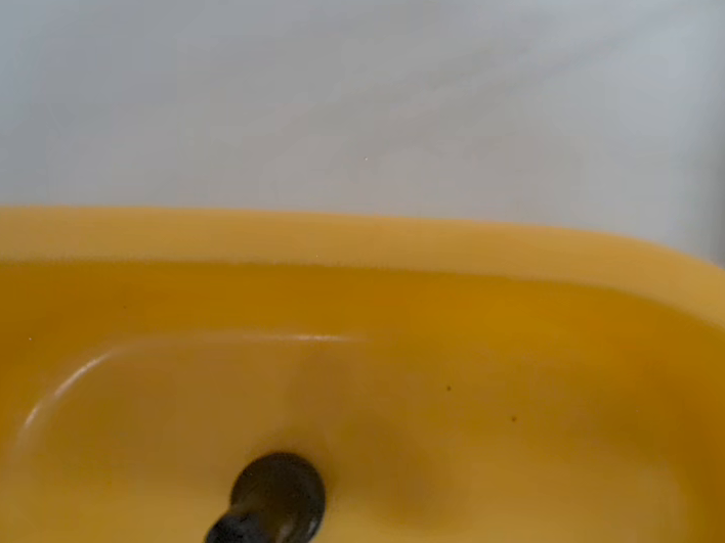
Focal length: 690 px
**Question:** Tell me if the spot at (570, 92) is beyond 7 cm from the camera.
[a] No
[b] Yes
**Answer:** [b]

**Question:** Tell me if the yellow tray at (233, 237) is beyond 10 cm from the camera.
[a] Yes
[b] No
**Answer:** [b]

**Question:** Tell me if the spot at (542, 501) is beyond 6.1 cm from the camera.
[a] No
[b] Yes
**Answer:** [b]

